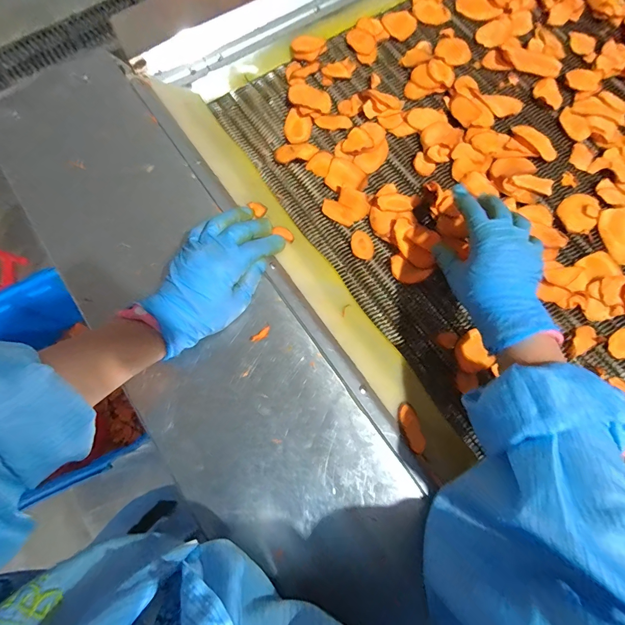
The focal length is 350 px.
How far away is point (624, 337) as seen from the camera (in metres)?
0.41

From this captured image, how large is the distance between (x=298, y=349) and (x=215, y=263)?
11.7cm

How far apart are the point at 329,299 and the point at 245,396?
137 millimetres

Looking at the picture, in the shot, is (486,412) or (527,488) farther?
(486,412)

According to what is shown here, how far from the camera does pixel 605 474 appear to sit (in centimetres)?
24.1

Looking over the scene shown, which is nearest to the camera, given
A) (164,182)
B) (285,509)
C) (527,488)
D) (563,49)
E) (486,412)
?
(527,488)

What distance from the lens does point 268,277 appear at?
0.37m

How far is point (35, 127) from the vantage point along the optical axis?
1.506 feet

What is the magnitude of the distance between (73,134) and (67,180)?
67mm

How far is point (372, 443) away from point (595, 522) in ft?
0.54

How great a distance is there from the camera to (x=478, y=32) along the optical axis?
527mm

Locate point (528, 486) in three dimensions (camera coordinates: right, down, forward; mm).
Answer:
(148, 119, 239)

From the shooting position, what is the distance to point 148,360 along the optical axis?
31.5 centimetres

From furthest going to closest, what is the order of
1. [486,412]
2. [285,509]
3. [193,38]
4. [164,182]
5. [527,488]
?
1. [193,38]
2. [164,182]
3. [285,509]
4. [486,412]
5. [527,488]

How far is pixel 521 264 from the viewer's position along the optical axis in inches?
13.05

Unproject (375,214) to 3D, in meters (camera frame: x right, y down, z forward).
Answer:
(0.081, -0.125, 0.447)

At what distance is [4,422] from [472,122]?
0.58 meters

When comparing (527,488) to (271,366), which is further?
(271,366)

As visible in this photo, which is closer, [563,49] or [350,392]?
[350,392]

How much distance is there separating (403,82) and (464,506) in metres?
0.54

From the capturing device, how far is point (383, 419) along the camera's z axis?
13.37 inches

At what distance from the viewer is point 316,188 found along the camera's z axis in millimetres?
467

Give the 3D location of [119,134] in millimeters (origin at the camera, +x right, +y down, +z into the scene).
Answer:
(-234, -215, 423)
